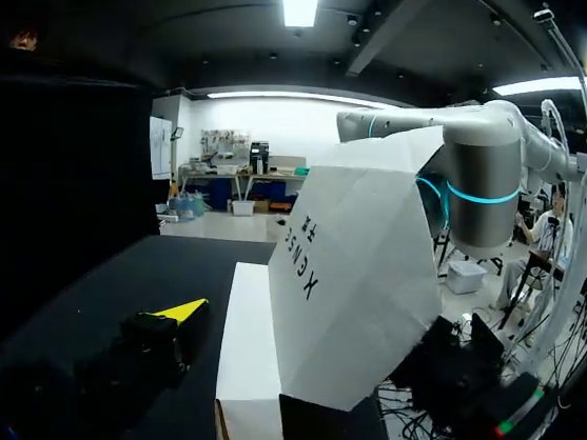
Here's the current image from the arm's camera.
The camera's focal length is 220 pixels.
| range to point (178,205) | 11.4 feet |
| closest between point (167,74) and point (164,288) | point (164,288) |
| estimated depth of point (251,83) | 13.0 feet |
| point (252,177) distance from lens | 14.0 feet |
